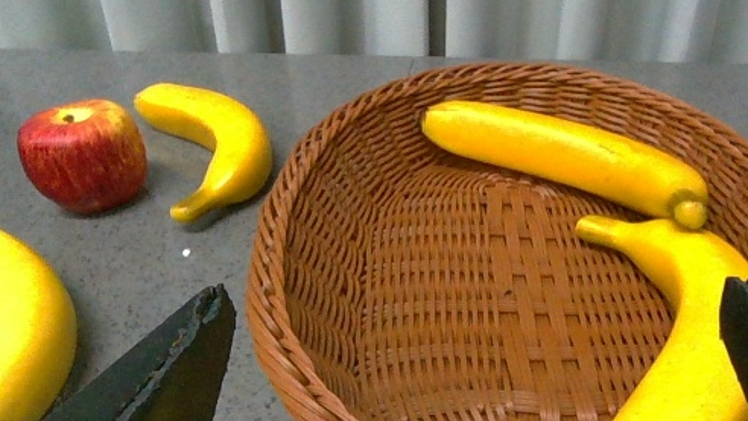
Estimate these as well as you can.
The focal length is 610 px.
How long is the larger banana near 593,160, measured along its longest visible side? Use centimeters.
Approx. 17.3 centimeters.
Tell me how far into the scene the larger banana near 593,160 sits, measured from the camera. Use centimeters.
Approx. 36.1 centimeters.
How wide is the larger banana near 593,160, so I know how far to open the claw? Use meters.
Approx. 0.038 meters.
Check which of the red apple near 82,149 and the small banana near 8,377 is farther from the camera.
The red apple.
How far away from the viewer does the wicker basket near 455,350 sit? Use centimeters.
Approx. 28.0 centimeters.
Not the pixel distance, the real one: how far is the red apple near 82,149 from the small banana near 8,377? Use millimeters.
Approx. 159 millimeters.
